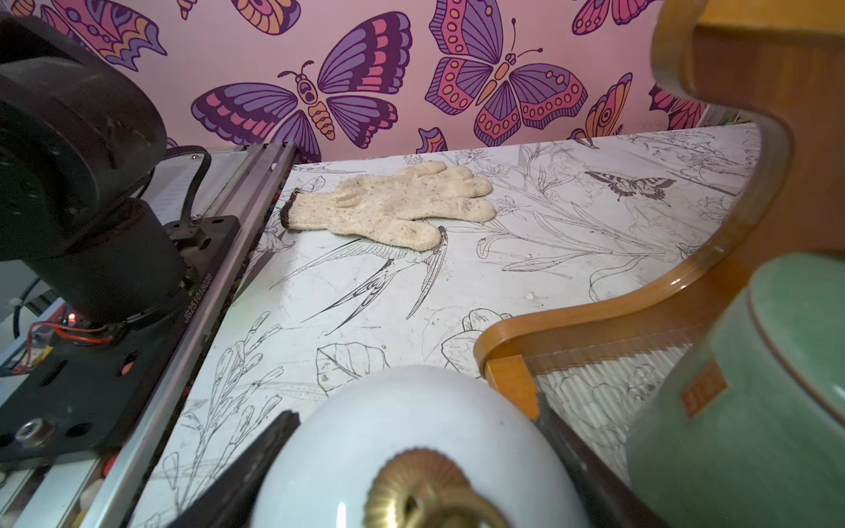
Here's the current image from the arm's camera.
<question>Lateral offset, tool tip to the green canister? In metres, please. Round it.</question>
<answer>The horizontal offset in the image from the tool tip to the green canister is 0.08 m to the right.</answer>
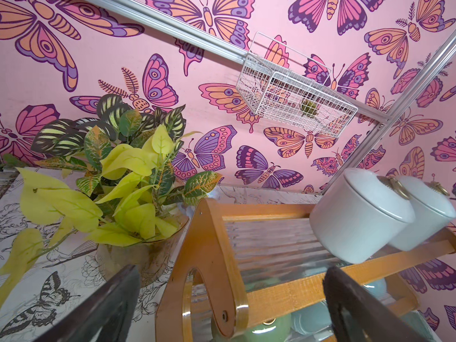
<question>Lateral offset, tool tip to the white canister at (x=361, y=213)? In metres, please. Round it.</question>
<answer>The horizontal offset in the image from the tool tip to the white canister at (x=361, y=213) is 0.12 m to the right.</answer>
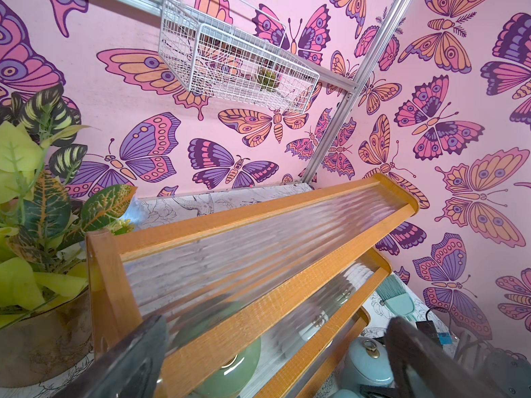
<question>Lateral offset, tool tip to the blue canister at (x=367, y=367)? In metres, please. Round it.</question>
<answer>The horizontal offset in the image from the tool tip to the blue canister at (x=367, y=367) is 0.15 m to the right.</answer>
